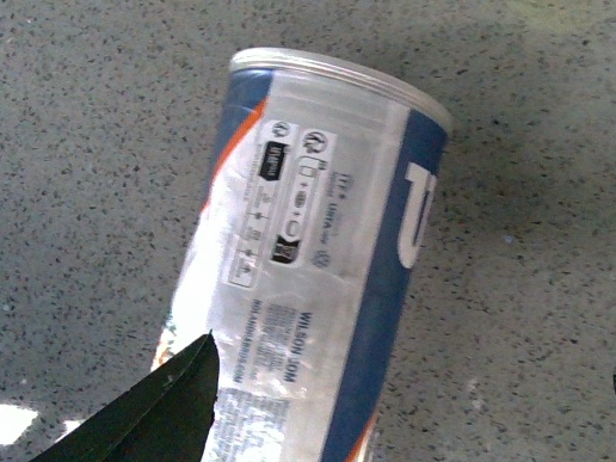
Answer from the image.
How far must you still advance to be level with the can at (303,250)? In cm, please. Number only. 3.5
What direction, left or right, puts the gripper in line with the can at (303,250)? left
